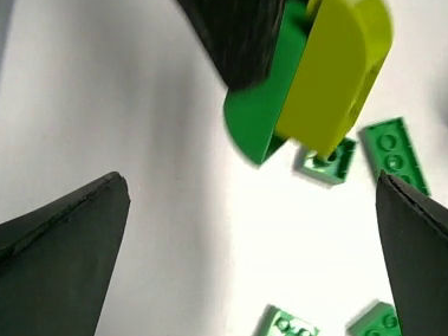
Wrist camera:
[request] As seen from the camera, a string stretched from the green brick @ (390, 153) to the gripper would run in which direction, left or right?
[reply] left
[request] If your eyes travel down the frame, which of the small green block @ (377, 333) or the green brick @ (390, 153) is the final one they meet?
[reply] the small green block
[request] To move the green brick @ (390, 153) off the picture by the shortest route, should it be slid right or left?
[reply] right
[request] Suppose the image is mirrored so that its top and bottom trade places. Is the small green block @ (377, 333) then on the right or left side?
[reply] right
